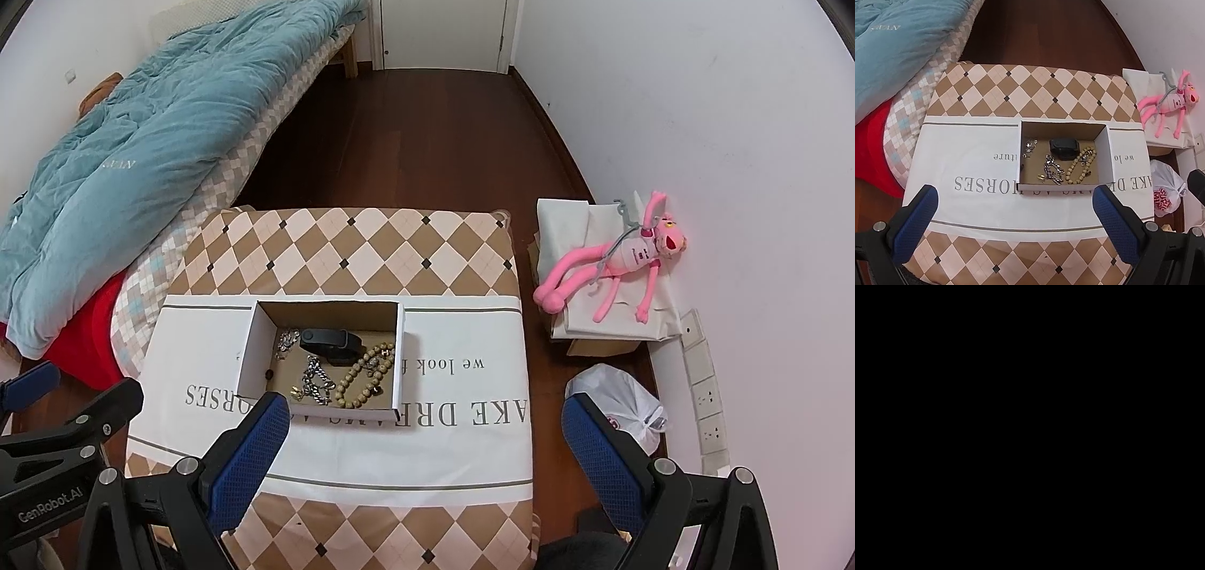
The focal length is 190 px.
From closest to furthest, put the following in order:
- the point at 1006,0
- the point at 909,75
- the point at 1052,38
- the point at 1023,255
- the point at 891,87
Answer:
1. the point at 1023,255
2. the point at 891,87
3. the point at 909,75
4. the point at 1052,38
5. the point at 1006,0

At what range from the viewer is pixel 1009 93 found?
46.0 centimetres

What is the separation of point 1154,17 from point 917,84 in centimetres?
133.5

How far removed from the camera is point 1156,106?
755 millimetres

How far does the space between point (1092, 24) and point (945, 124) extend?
158.0cm

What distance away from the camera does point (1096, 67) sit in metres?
1.143

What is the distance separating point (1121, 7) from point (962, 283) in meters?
1.911

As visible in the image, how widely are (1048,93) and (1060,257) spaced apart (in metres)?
0.378

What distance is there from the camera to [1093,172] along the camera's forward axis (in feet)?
1.277

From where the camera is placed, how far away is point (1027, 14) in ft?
4.499

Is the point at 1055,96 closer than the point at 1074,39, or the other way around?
the point at 1055,96

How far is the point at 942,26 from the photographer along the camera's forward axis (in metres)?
0.433

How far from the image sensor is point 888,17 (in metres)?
0.337

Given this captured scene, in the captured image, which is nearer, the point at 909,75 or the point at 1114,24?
the point at 909,75

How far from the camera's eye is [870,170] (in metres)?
0.394

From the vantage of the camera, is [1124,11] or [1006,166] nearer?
[1006,166]

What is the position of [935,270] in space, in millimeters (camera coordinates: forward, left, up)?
(282, 182, -265)

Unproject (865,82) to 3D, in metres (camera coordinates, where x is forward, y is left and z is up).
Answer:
(0.291, 0.373, 0.131)

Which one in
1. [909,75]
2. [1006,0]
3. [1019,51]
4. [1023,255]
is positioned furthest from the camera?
[1006,0]

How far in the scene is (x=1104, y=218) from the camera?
0.097 m

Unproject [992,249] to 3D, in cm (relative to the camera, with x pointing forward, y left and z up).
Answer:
(31.7, 6.7, -20.5)

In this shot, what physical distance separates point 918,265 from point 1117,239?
1.300 feet

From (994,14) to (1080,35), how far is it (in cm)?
76.6
